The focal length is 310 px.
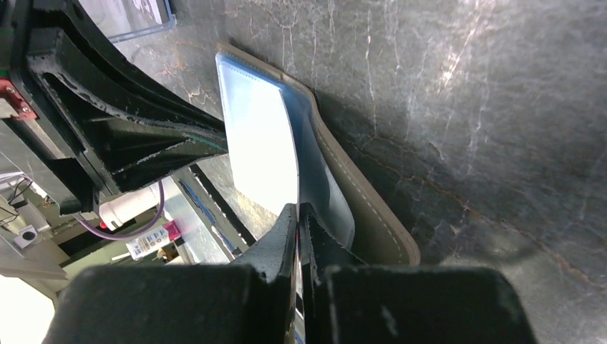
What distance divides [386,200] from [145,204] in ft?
3.43

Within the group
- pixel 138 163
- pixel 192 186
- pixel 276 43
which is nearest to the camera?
pixel 276 43

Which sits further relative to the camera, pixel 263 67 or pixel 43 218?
pixel 43 218

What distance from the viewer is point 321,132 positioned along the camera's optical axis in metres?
0.13

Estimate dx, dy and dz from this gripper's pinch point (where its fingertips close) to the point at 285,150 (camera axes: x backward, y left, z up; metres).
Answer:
(-0.005, 0.007, 0.029)

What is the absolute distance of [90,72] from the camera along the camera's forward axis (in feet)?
0.44

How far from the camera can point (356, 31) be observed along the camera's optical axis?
10.0 centimetres

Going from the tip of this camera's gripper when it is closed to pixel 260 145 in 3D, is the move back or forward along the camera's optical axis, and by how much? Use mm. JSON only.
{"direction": "forward", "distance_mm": 20}

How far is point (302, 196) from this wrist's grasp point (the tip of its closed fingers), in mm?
7

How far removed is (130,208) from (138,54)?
2.509 feet

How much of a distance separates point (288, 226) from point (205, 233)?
0.44m

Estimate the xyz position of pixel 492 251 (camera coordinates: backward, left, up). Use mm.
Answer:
(-97, -60, -25)

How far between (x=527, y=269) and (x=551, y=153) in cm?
3.8

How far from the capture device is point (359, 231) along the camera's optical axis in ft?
0.47

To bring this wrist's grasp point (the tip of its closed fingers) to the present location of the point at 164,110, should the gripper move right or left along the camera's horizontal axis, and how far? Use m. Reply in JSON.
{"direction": "left", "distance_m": 0.076}

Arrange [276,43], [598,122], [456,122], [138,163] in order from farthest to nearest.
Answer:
[138,163]
[276,43]
[456,122]
[598,122]

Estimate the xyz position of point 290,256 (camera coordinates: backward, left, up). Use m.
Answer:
(-0.084, 0.003, -0.023)

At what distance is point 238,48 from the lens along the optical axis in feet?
0.54

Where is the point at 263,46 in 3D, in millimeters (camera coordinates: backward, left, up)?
(-145, 18, 60)

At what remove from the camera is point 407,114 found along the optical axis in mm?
99

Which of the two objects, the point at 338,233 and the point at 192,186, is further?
the point at 192,186

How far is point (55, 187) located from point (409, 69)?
16.9 centimetres

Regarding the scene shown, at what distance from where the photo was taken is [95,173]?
6.52 inches

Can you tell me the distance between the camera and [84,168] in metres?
0.16

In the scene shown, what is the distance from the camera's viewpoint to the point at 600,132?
0.208 ft

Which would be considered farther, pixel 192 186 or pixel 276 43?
pixel 192 186
